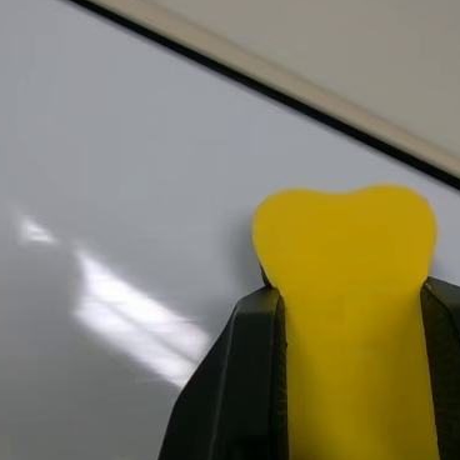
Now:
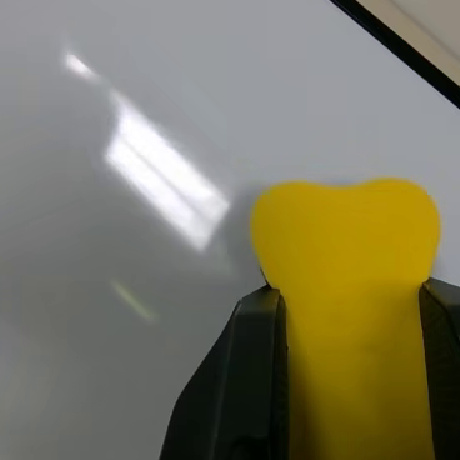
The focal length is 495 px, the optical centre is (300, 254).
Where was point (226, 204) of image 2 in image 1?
hidden
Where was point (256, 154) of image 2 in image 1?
hidden
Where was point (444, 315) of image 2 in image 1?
on the gripper
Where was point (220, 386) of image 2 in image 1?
on the gripper
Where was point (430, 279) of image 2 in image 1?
on the gripper
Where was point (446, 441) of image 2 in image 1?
on the gripper
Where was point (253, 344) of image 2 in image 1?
on the gripper
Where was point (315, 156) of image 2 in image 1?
hidden
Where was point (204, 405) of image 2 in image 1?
on the gripper
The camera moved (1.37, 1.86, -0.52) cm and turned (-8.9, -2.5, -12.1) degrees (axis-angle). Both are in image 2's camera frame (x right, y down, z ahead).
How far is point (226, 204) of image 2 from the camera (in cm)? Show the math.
In image 1: hidden, so can't triangulate
Estimated depth: about 11.9 cm
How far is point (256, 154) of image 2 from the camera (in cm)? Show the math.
In image 1: hidden, so can't triangulate
Estimated depth: about 12.0 cm
